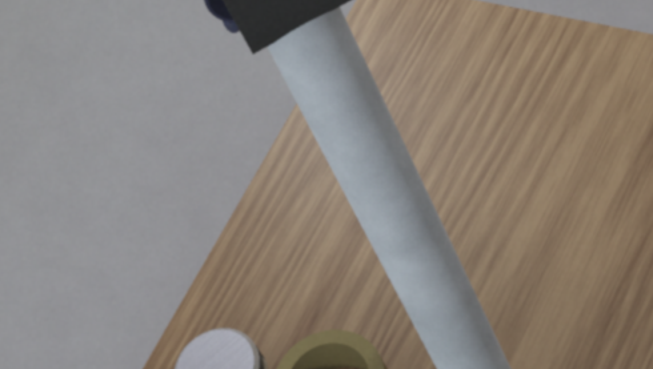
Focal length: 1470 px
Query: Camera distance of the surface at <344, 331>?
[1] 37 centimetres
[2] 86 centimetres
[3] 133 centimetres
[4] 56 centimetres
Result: [3] 133 centimetres
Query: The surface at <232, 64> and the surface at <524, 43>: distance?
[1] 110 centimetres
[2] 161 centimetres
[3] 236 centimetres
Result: [1] 110 centimetres
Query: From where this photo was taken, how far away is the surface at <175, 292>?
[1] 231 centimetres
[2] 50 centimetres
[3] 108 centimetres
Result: [1] 231 centimetres
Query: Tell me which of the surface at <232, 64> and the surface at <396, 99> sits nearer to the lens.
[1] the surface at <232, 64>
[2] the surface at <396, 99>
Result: [2] the surface at <396, 99>
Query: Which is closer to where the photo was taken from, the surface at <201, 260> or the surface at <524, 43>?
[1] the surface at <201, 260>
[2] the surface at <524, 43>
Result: [2] the surface at <524, 43>
